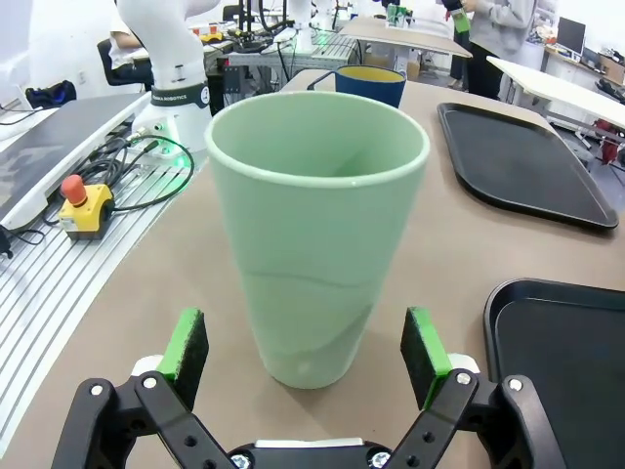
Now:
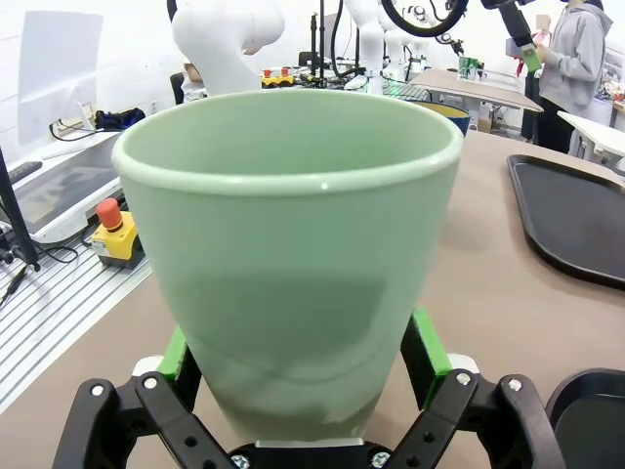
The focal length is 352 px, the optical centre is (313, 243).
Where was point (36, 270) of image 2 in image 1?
[9, 257]
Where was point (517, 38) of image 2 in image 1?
[447, 4]
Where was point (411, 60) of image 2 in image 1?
[338, 8]
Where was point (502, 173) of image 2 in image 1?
[432, 120]
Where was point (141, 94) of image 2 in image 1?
[68, 65]
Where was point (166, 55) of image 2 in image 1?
[92, 23]
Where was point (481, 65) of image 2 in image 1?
[410, 13]
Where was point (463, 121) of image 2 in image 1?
[400, 85]
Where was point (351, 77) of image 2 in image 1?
[279, 30]
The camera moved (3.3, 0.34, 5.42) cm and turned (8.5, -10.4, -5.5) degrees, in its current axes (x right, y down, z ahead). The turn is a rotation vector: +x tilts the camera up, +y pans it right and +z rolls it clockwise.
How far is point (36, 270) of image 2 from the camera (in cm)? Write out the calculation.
Same point in image 1: (9, 257)
Lens distortion: too large to triangulate
Estimated depth ≈ 44.2 cm
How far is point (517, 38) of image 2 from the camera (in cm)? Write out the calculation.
Same point in image 1: (447, 4)
Lens distortion: too large to triangulate
Estimated depth ≈ 35.7 cm
